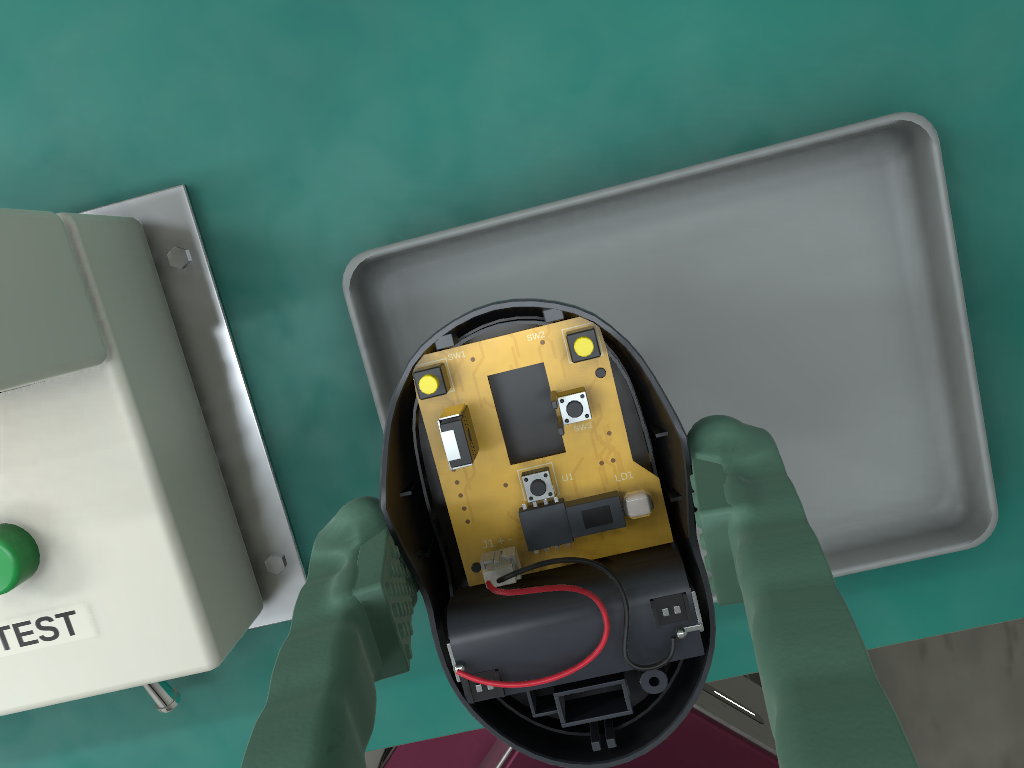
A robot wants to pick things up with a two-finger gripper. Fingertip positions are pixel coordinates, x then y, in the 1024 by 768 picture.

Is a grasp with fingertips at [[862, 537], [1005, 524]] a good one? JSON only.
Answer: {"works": false, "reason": "finger_hits_object"}

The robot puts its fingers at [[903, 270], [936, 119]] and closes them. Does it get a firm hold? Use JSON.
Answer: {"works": false, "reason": "slips"}

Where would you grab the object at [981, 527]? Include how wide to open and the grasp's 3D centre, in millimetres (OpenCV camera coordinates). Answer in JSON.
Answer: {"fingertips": [[612, 155], [629, 231]], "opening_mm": 27, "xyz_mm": [38, -66, 273]}

